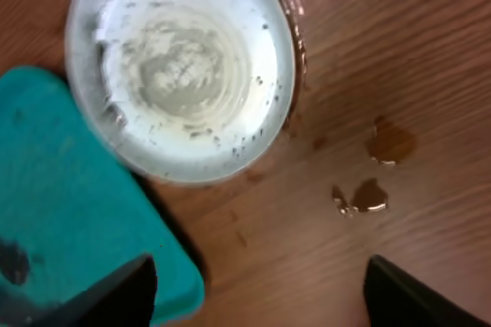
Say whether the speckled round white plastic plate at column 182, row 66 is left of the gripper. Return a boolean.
true

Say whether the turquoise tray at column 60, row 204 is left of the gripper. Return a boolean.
true

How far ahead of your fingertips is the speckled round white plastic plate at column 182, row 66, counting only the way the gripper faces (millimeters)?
Close to 178 mm.

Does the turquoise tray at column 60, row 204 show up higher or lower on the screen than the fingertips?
In the shot, the turquoise tray at column 60, row 204 appears higher than the fingertips.

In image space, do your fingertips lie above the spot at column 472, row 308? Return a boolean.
True.

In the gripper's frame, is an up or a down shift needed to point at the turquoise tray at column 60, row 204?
The gripper should go down.

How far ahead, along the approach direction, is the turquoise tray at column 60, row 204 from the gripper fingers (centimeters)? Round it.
That'd be 20 cm.

